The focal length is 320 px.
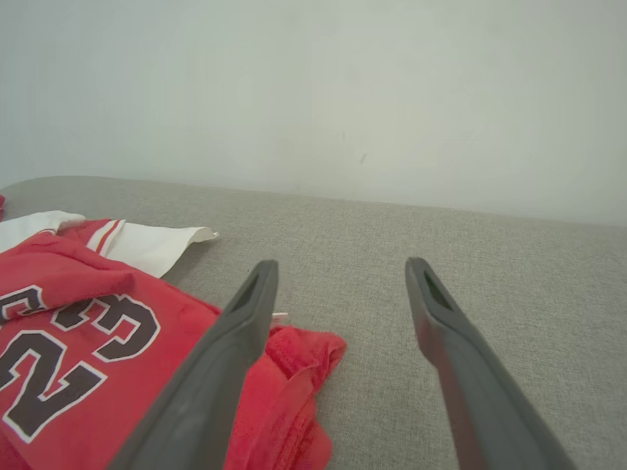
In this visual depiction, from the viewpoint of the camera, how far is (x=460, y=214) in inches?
13.42

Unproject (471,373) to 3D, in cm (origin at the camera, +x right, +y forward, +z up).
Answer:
(3.4, 6.3, -3.0)

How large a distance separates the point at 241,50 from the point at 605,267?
0.513 meters

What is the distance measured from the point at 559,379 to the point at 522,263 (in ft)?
0.370

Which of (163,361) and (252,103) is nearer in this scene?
(163,361)

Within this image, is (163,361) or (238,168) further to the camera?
(238,168)

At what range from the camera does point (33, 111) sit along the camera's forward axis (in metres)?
0.692

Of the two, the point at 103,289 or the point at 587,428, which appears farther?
the point at 103,289

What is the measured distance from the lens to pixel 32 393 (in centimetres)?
18.3

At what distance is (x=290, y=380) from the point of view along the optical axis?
150mm

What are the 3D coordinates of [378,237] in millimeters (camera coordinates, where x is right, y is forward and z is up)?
(64, 308, -2)

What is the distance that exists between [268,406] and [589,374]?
0.630 feet

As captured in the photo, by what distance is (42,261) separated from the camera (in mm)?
244

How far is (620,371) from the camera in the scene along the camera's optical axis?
0.165 metres

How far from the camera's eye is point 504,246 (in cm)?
27.7

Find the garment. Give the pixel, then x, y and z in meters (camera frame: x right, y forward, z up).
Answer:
(66, 313), at (-0.169, 0.232, -0.054)

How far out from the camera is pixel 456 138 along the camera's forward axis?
0.433 meters

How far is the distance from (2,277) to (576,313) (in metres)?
0.407
